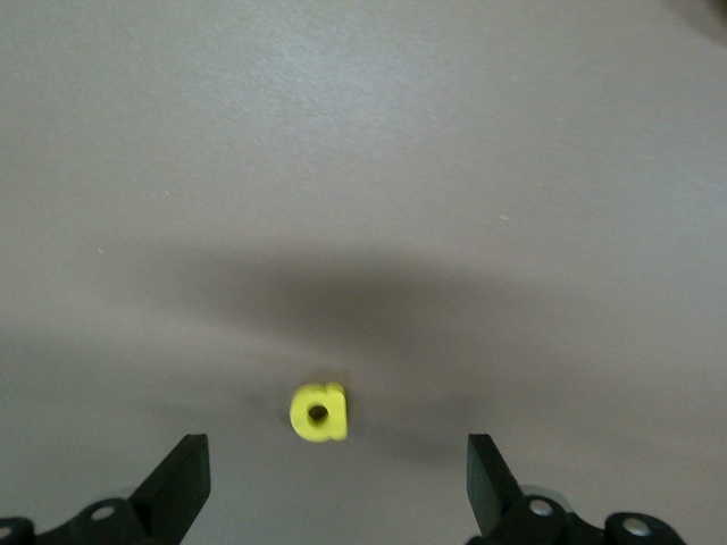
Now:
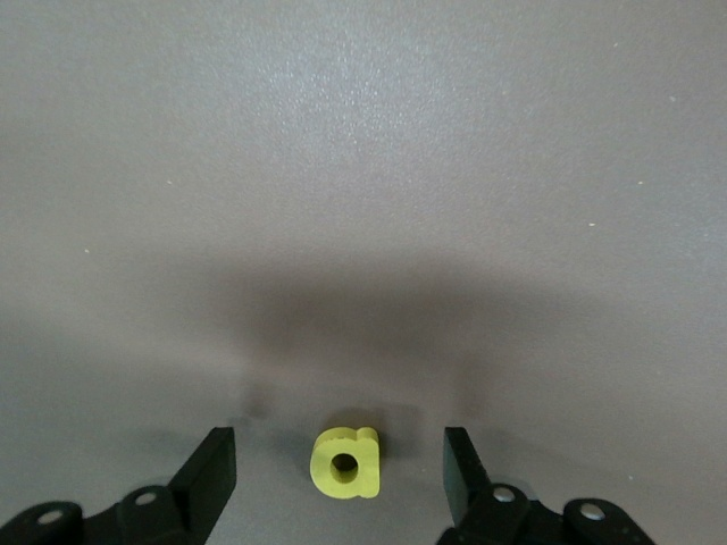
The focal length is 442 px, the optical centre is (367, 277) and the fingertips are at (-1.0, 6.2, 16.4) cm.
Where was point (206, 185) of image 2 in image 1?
[197, 195]
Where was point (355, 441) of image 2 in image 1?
[326, 395]
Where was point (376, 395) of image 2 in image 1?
[342, 357]
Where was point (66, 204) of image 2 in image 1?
[78, 212]
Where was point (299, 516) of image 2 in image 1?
[281, 456]
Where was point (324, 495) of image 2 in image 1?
[302, 439]
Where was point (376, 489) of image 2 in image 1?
[345, 434]
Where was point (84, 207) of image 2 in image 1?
[94, 214]
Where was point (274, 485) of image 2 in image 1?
[259, 431]
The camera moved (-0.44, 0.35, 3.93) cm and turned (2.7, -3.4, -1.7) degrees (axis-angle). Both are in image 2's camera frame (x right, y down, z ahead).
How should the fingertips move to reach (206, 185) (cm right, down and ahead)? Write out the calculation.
Same point in image 1: (197, 195)
Lens distortion: small
With the camera's turn undone = (197, 195) rotated by (-2.7, 3.4, 1.7) degrees = (230, 213)
Shift in y = 213 - 185 = 28 px
Pixels from centre = 213 - 277 = -64 px
Depth = (focal length * move down - pixels from centre * move ahead) / shift = (442 * 0.35 - (-64) * 3.93) / 28 = (154.7 - (-251.52)) / 28 = 406.22 / 28 = 14.5 cm
Right of the camera = (x - centre x) * depth / focal length = (206 - 367) * 14.5 / 442 = -5.3 cm
Down from the camera = (y - centre y) * depth / focal length = (185 - 277) * 14.5 / 442 = -3.0 cm
Offset = (right, down, depth) - fingertips = (-5.3, -3.0, 14.5) - (-1.0, 6.2, 16.4) = (-4.3, -9.2, -1.9) cm
Between the fingers? no
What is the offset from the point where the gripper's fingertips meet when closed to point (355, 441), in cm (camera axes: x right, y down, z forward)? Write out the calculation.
Same point in image 1: (326, 395)
Lens distortion: small
With the camera's turn undone = (326, 395) rotated by (-2.7, 3.4, 1.7) degrees = (348, 416)
Shift in y = 416 - 441 = -25 px
Pixels from centre = 416 - 277 = 139 px
Depth = (focal length * move down - pixels from centre * move ahead) / shift = (442 * 0.35 - 139 * 3.93) / (-25) = (154.7 - 546.27) / (-25) = -391.57 / (-25) = 15.7 cm
Right of the camera = (x - centre x) * depth / focal length = (355 - 367) * 15.7 / 442 = -0.4 cm
Down from the camera = (y - centre y) * depth / focal length = (441 - 277) * 15.7 / 442 = 5.8 cm
Offset = (right, down, depth) - fingertips = (-0.4, 5.8, 15.7) - (-1.0, 6.2, 16.4) = (0.6, -0.4, -0.7) cm
Between the fingers? yes
